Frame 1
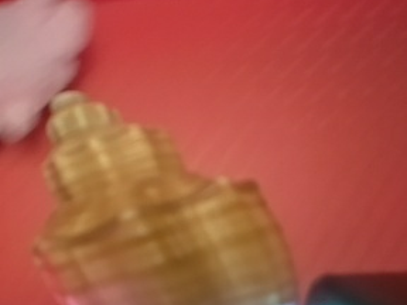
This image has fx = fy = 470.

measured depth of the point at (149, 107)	19.4 cm.
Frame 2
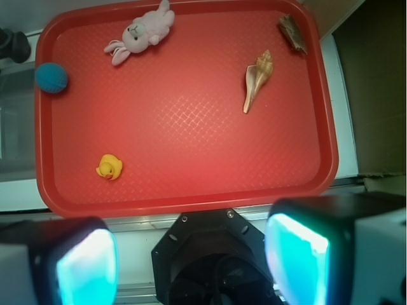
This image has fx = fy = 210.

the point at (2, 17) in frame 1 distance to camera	17.8 cm.
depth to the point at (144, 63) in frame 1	19.9 cm.
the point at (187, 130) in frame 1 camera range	19.4 cm.
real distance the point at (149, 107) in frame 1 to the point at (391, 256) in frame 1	11.6 cm.
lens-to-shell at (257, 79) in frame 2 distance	29.6 cm.
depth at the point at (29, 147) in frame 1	18.5 cm.
